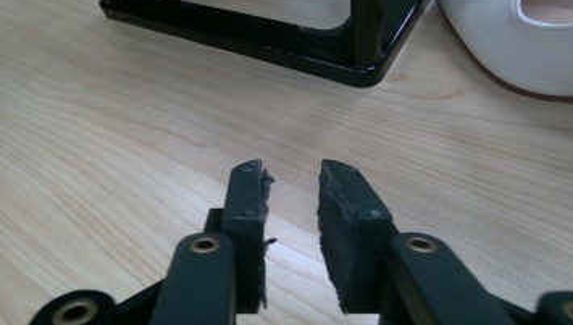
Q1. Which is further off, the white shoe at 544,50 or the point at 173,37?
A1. the point at 173,37

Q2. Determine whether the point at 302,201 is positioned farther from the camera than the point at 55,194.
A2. nope

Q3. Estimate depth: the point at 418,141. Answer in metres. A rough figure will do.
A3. 0.19 m

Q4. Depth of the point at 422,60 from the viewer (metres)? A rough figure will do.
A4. 0.22 m

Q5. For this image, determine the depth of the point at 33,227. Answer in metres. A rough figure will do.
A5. 0.21 m

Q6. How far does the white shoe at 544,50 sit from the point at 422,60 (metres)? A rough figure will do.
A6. 0.06 m

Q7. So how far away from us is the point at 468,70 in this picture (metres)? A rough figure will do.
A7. 0.21 m

